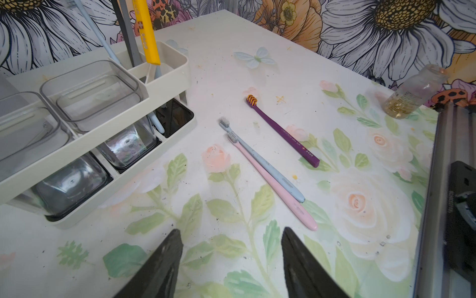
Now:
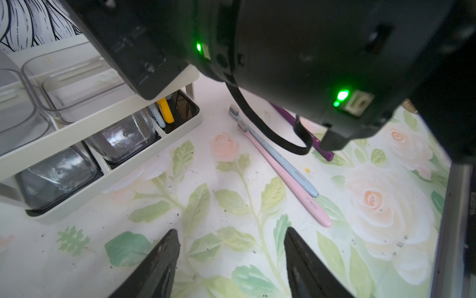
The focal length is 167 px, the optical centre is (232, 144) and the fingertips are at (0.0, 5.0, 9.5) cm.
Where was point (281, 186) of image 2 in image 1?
[269, 193]
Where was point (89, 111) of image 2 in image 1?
[100, 121]
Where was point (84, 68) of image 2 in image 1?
[90, 85]
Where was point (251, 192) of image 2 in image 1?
[242, 200]
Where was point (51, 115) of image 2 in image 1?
[70, 126]
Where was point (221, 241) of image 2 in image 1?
[213, 248]
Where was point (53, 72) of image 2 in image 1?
[65, 91]
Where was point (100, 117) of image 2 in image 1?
[111, 125]
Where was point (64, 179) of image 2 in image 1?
[76, 187]
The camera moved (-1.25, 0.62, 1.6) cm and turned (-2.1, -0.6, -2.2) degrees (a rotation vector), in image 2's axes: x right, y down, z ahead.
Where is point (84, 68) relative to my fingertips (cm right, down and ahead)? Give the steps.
Same point in image 1: (90, 85)
Lens distortion: small
Without the rotation = (90, 85) rotated by (2.1, 0.6, 2.2) degrees = (93, 73)
Shift in x = 93 - 84 = 9 px, too small to triangulate
Depth ≈ 18.2 cm
Right of the camera ≈ -16.2 cm
Down from the camera ≈ -7.8 cm
From the fingertips = (right, down, depth) - fingertips = (-16.2, -7.8, 18.2) - (0.0, 5.0, 9.5) = (-16.2, -12.8, 8.7) cm
Between the fingers? no
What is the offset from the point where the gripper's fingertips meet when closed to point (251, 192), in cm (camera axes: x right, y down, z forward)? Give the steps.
Same point in image 1: (242, 200)
Lens distortion: small
Without the rotation = (242, 200) rotated by (2.1, 0.6, 2.2) degrees = (242, 194)
Shift in x = 242 - 251 = -9 px, too small to triangulate
Depth ≈ 22.6 cm
Right of the camera ≈ 2.5 cm
Down from the camera ≈ 6.1 cm
From the fingertips = (right, down, depth) - fingertips = (2.5, 6.1, 22.6) - (0.0, 5.0, 9.5) = (2.5, 1.1, 13.1) cm
Between the fingers? no
